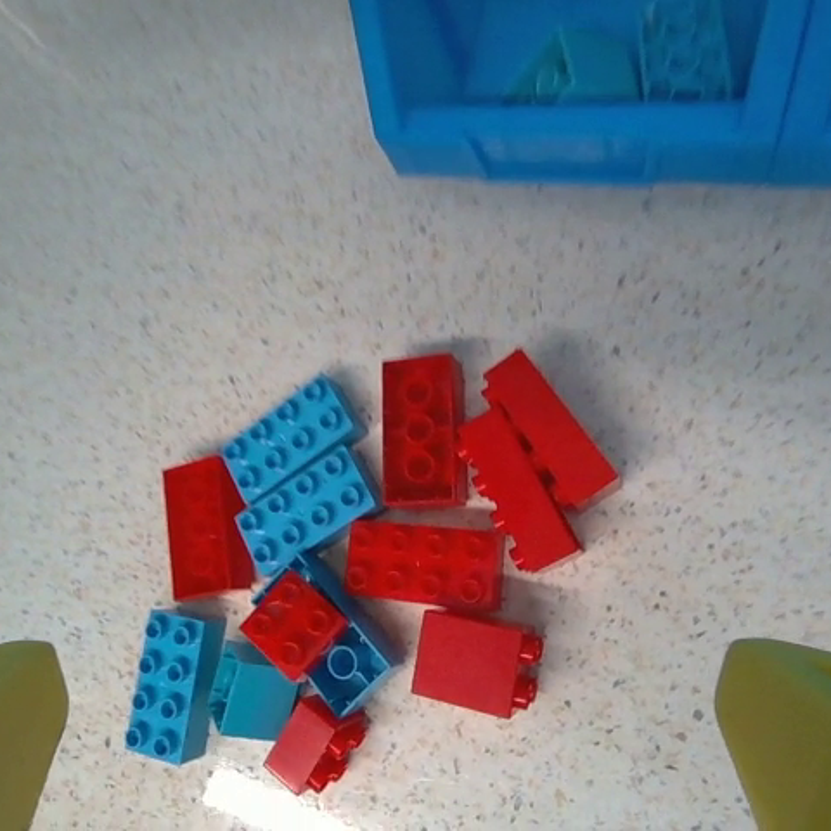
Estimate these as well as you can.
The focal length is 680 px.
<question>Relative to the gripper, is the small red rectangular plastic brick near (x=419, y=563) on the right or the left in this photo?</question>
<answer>right</answer>
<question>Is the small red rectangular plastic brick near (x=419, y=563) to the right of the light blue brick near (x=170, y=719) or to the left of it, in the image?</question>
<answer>right</answer>
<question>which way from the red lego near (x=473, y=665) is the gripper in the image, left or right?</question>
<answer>left</answer>
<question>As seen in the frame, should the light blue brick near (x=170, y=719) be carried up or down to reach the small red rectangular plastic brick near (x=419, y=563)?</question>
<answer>up</answer>
